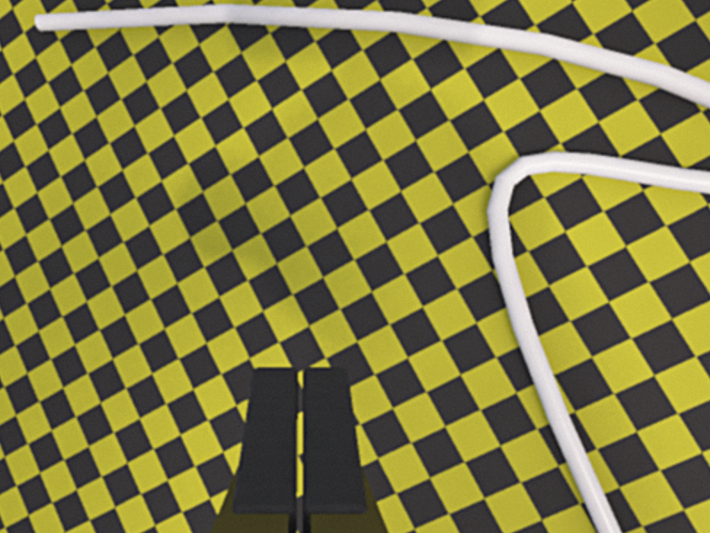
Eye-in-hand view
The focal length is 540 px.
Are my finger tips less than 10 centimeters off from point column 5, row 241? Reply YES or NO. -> NO.
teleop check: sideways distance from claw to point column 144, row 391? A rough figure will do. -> 2 inches to the left, approximately.
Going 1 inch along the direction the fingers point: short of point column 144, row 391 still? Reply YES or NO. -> YES.
